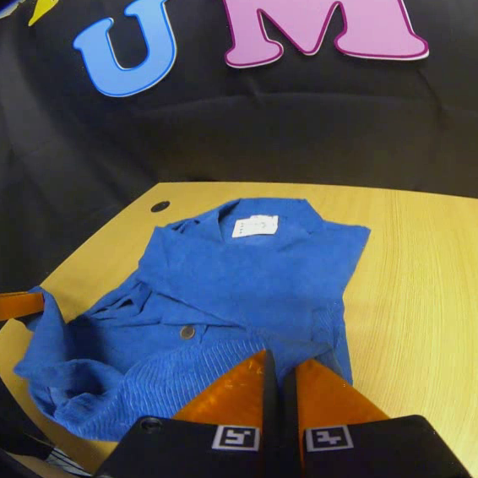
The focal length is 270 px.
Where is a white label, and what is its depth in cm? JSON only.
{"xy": [254, 226], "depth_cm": 49.5}
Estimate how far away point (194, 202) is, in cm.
64.6
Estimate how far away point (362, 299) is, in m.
0.337
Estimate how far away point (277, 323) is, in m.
0.308
